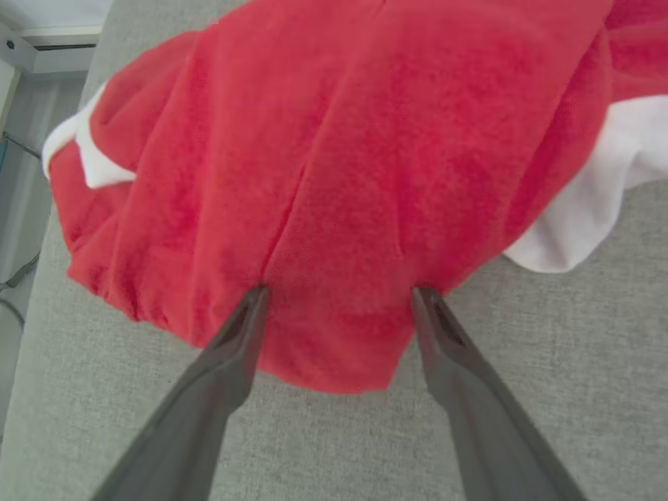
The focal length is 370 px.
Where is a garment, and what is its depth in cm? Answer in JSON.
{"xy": [342, 144], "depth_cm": 8.4}
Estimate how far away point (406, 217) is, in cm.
8.8
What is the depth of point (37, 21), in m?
0.533
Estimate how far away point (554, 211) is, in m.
0.093
